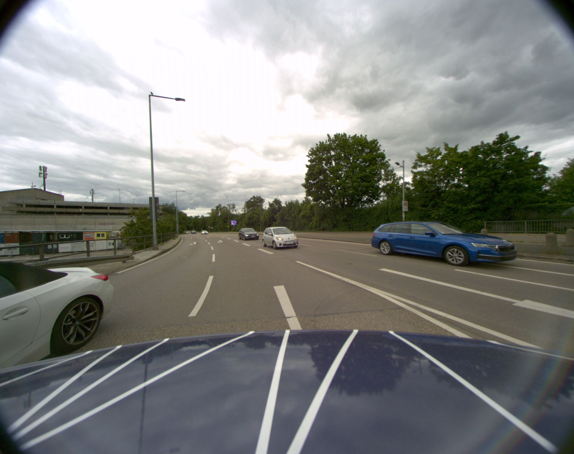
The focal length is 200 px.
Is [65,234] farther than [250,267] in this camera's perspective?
Yes

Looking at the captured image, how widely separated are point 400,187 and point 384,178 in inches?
131

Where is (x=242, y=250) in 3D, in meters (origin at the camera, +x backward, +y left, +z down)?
(-14.52, 3.28, 1.51)

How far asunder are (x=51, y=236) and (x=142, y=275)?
76.9 metres

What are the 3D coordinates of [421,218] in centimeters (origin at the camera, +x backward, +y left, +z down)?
(-2245, -1485, -126)

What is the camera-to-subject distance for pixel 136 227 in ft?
93.0

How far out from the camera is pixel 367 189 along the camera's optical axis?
27240mm

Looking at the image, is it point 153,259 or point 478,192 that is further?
point 478,192

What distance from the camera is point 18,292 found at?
232 centimetres

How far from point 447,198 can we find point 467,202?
155 centimetres

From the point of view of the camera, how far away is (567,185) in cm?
2588

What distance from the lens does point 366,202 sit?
32.4 m

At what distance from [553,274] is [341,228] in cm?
2885

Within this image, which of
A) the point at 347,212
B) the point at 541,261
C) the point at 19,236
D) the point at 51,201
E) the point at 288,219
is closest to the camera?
the point at 541,261

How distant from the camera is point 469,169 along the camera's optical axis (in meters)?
20.6

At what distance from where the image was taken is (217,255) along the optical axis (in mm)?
12584

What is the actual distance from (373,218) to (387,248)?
20.9m

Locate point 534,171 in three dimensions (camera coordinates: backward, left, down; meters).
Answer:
(-19.32, -23.57, -5.49)

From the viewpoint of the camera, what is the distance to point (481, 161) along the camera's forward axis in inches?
696

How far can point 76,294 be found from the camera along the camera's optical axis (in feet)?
9.18

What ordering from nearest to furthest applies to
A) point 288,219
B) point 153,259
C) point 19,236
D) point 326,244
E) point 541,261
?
1. point 541,261
2. point 153,259
3. point 326,244
4. point 288,219
5. point 19,236

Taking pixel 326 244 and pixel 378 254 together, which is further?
pixel 326 244

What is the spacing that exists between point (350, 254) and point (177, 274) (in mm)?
7804
